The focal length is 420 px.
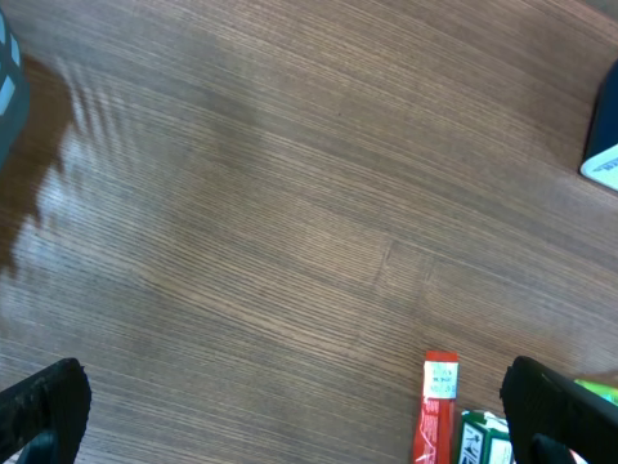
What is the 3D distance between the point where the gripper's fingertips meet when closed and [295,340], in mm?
206

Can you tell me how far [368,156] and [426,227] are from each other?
0.235 feet

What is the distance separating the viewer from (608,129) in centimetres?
34.3

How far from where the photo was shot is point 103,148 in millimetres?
286

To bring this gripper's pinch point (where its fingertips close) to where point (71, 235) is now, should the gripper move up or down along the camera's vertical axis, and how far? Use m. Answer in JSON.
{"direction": "up", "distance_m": 0.032}

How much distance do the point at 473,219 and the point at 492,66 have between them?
0.137m

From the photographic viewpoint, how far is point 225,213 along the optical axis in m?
0.298

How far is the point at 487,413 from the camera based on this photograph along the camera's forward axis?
1.001 ft

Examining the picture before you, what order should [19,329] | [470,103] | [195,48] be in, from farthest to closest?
1. [470,103]
2. [195,48]
3. [19,329]

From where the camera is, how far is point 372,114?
333mm

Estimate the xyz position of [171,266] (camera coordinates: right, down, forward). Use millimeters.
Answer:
(-95, 24, 286)

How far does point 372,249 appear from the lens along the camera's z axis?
318 mm

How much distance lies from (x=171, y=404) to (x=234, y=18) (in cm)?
28.4

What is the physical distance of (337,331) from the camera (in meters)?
0.304

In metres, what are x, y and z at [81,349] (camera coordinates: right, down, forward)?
(-0.148, 0.077, 0.267)

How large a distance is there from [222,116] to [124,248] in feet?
0.385

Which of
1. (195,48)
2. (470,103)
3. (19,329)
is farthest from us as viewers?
(470,103)

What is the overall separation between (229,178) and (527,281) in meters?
0.250

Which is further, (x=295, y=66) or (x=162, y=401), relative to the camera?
(x=295, y=66)

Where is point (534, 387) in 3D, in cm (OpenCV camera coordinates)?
(4.6, 3.1, 8.5)

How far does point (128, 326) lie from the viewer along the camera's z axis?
0.901ft

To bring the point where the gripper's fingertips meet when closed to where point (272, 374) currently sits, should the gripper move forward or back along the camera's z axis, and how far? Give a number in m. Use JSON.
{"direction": "forward", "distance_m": 0.195}

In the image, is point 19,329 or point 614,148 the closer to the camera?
point 19,329

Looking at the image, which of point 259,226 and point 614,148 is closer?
point 259,226

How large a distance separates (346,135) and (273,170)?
65mm

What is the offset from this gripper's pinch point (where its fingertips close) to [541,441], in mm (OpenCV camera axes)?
(50, 8, -12)

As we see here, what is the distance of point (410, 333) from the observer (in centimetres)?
31.5
